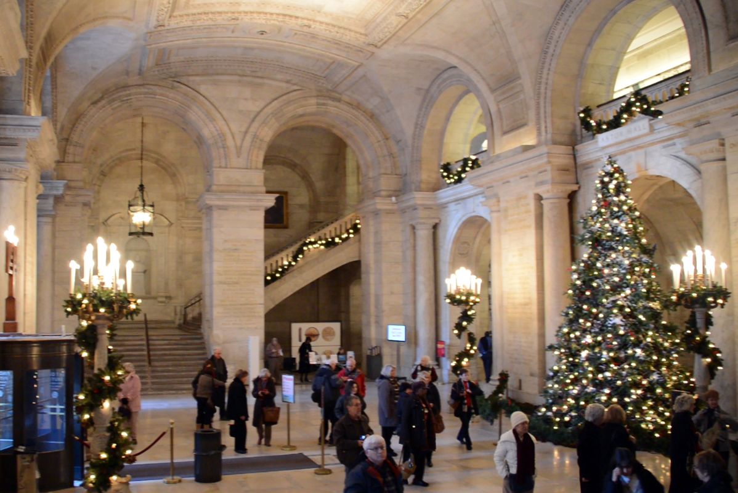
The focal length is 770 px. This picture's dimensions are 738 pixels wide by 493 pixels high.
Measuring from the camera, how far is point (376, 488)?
498cm

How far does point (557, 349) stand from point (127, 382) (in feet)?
21.1

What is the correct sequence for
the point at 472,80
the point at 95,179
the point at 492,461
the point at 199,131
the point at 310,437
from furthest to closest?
the point at 95,179
the point at 199,131
the point at 472,80
the point at 310,437
the point at 492,461

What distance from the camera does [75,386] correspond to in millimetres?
9625

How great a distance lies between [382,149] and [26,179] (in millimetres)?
10715

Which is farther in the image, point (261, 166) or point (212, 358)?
point (261, 166)

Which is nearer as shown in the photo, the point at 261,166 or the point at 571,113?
the point at 571,113

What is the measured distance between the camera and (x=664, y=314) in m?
17.7

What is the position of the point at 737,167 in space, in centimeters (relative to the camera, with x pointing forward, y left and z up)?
(1020, -486, 105)

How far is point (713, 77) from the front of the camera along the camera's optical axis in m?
10.3

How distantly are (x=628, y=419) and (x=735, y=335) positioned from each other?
179cm

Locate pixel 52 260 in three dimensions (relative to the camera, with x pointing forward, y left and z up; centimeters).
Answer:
(1772, 727, -32)

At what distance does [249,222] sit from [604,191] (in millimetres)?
10499

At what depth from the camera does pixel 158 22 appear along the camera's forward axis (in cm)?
1536

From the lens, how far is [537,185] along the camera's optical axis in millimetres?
14398

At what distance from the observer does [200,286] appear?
83.6 ft

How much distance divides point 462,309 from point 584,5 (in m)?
5.95

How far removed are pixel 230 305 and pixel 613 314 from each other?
35.9ft

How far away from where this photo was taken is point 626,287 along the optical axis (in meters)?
10.7

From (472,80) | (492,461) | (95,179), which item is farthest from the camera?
(95,179)

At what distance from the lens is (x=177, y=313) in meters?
25.3

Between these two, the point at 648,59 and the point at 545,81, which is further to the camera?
the point at 648,59

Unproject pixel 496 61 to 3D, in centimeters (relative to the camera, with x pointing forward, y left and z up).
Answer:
(1532, -254, 367)
